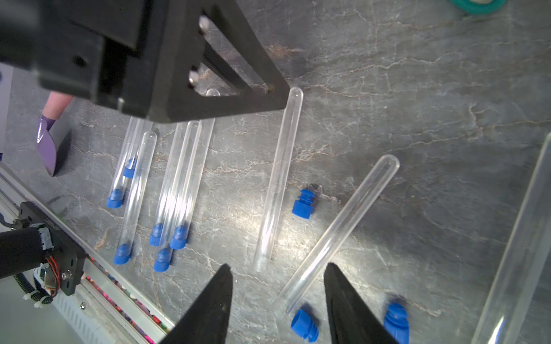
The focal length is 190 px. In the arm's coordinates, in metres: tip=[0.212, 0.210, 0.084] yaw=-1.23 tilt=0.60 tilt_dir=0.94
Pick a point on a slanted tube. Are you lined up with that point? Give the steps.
Slanted tube: at (340, 235)
Spot straight below the gripper: (309, 233)
Offset right in the picture ≈ 0.024 m
Offset up in the picture ≈ 0.002 m
Picture right, in the arm's axes = (cos(yaw), sin(yaw)) = (cos(-1.23), sin(-1.23)) = (0.334, -0.942)
Picture up, in the arm's axes = (-sin(yaw), cos(yaw)) = (0.942, 0.334)
Move = offset right · picture right + offset up · picture up = 0.024 · (0.334, -0.942) + 0.002 · (0.942, 0.334) = (0.010, -0.022) m
Target = tip + move = (0.212, 0.210) + (0.010, -0.022) = (0.222, 0.188) m
Length of the move = √(0.010² + (-0.022)²) = 0.024 m
Lined up (within 0.02 m)? 0.024 ≥ 0.02, so no
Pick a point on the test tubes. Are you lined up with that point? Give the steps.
Test tubes: at (280, 179)
Spot straight below the gripper: (309, 233)
Offset right in the picture ≈ -0.027 m
Offset up in the picture ≈ 0.044 m
Picture right, in the arm's axes = (cos(yaw), sin(yaw)) = (cos(-1.23), sin(-1.23)) = (0.334, -0.942)
Picture up, in the arm's axes = (-sin(yaw), cos(yaw)) = (0.942, 0.334)
Move = offset right · picture right + offset up · picture up = -0.027 · (0.334, -0.942) + 0.044 · (0.942, 0.334) = (0.032, 0.040) m
Target = tip + move = (0.212, 0.210) + (0.032, 0.040) = (0.244, 0.250) m
Length of the move = √(0.032² + 0.040²) = 0.051 m
Lined up (within 0.02 m)? 0.051 ≥ 0.02, so no
